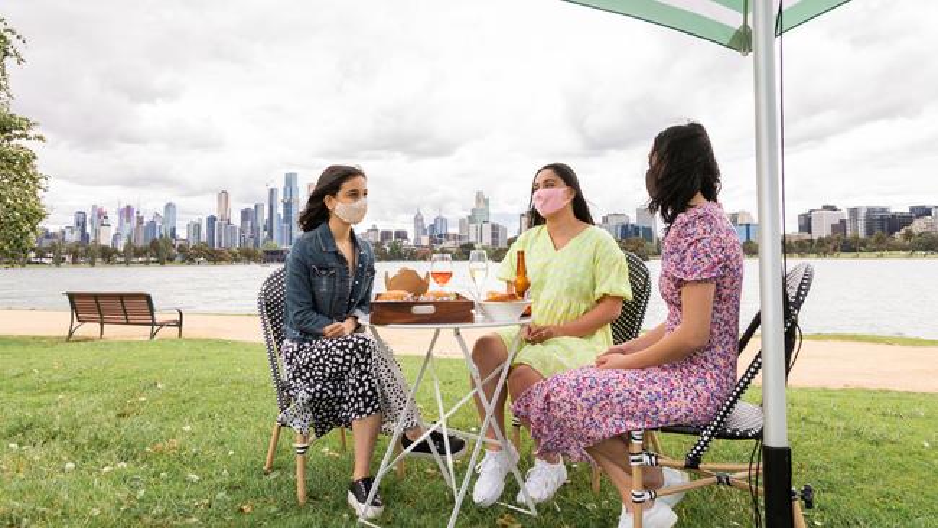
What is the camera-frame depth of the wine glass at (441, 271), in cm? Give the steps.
Edge pixels: (441, 253), (441, 289)
True size parallel to the image plane ≈ 17.7 cm
Size in the image = 289 - 253 = 36 px
Focal length ≈ 640 px
Depth = focal length · true size / size in the image = 640 · 17.7 / 36 = 314.7 cm
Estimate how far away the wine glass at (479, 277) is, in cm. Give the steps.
Edge pixels: (478, 248), (478, 299)
True size parallel to the image plane ≈ 25.1 cm
Size in the image = 299 - 248 = 51 px
Depth = focal length · true size / size in the image = 640 · 25.1 / 51 = 315.0 cm
